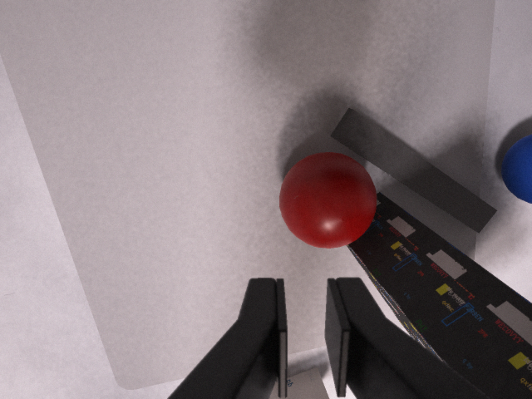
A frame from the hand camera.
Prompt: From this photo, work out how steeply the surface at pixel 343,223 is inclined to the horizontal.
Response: Roughly 7 degrees

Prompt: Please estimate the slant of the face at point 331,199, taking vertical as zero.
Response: Roughly 66 degrees

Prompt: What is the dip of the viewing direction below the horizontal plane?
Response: Roughly 68 degrees

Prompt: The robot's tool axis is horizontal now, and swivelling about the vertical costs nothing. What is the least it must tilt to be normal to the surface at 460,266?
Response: Roughly 0 degrees

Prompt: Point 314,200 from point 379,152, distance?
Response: Roughly 84 millimeters

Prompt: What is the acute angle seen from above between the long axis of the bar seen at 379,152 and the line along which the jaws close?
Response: Roughly 33 degrees

